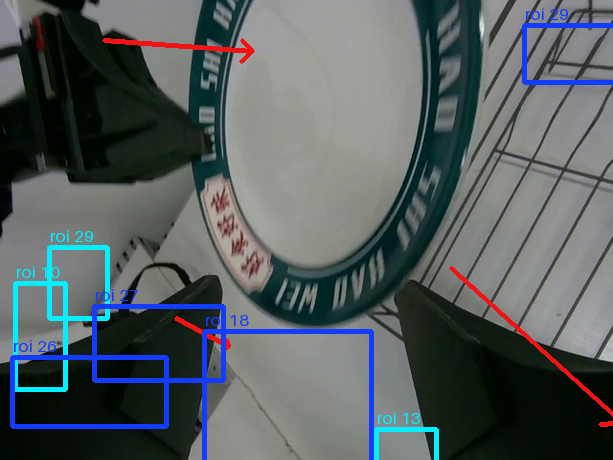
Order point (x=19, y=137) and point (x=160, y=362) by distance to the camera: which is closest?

Point (x=160, y=362) is closest.

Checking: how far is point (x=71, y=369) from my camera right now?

I'd say 6.3 cm.

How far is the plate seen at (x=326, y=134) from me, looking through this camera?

Looks like 16.1 cm.

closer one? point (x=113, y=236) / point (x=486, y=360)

It looks like point (x=486, y=360) is nearer.

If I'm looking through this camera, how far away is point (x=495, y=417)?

About 7.3 cm.

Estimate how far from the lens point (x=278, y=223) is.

That's 18.3 cm.

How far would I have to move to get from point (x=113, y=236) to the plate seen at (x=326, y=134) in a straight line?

Roughly 77.8 cm.

